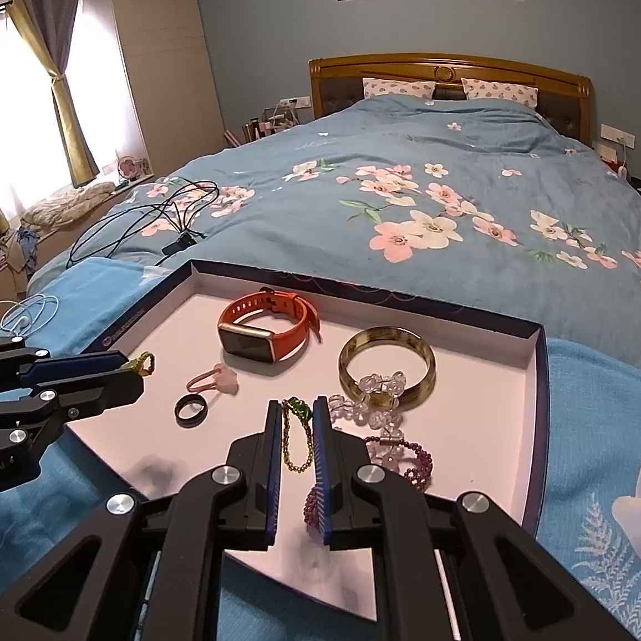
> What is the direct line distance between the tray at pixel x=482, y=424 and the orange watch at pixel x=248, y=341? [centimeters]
From the tray at pixel x=482, y=424 to the orange watch at pixel x=248, y=341 it is 15.6 centimeters.
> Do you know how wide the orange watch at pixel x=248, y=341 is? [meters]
A gripper closing on the orange watch at pixel x=248, y=341 needs an opening of about 0.070 meters.
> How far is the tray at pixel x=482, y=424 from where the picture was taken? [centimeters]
The tray at pixel x=482, y=424 has a depth from the camera of 16.8 centimeters.
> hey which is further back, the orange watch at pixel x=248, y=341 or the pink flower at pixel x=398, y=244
Between the orange watch at pixel x=248, y=341 and the pink flower at pixel x=398, y=244, the one lying at greater depth is the pink flower.
